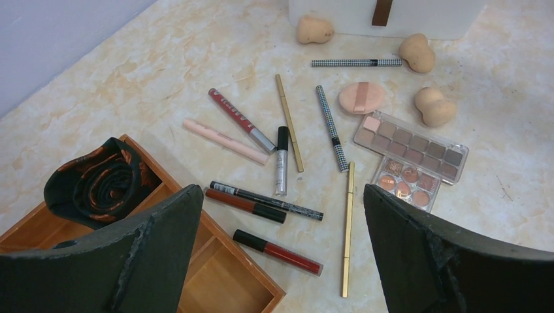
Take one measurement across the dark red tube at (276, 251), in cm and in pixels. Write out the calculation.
Real span: about 10.3 cm
Opposite edges: (234, 233), (321, 270)
Span in the image = sqrt((321 - 234)^2 + (270 - 233)^2) = 95 px
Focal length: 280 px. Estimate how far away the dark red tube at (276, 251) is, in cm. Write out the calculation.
Depth = focal length * real span / span in the image = 280 * 10.3 / 95 = 30.4 cm
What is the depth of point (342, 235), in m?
0.319
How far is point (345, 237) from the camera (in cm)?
31.7
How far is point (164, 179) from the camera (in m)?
0.307
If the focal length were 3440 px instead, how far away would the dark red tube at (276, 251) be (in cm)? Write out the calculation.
Depth = focal length * real span / span in the image = 3440 * 10.3 / 95 = 373.0 cm
